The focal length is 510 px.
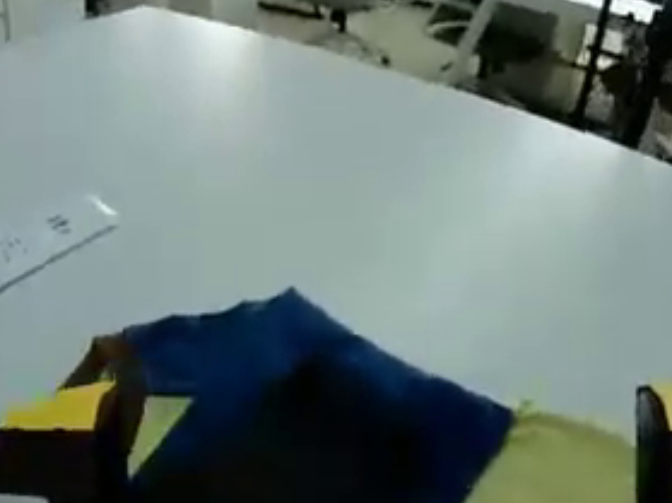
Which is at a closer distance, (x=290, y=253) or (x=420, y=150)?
(x=290, y=253)

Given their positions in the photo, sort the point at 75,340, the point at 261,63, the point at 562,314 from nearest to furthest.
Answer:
the point at 75,340 → the point at 562,314 → the point at 261,63

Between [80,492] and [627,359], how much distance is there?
30.3cm

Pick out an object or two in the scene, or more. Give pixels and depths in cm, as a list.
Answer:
- navy garment (290, 494): 20.7 cm
- table (379, 181): 42.8 cm

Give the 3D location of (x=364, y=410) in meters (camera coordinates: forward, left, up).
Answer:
(0.244, -0.013, -0.079)

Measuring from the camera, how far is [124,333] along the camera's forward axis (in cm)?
26.8

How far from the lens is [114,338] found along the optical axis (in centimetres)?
26.5

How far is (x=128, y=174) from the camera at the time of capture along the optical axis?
40.9cm

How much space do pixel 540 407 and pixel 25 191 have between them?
41.4cm

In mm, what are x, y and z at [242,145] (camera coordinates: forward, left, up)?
(463, 88, 97)

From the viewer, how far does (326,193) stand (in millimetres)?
409

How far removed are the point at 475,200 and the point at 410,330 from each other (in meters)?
0.163

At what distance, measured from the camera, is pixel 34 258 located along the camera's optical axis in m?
0.315

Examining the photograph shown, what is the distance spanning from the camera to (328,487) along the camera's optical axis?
0.211 meters

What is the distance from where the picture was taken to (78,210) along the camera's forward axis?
14.34 inches

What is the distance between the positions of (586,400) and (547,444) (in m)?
0.041

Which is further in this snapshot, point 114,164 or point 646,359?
point 114,164

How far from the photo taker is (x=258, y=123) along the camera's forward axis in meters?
0.501
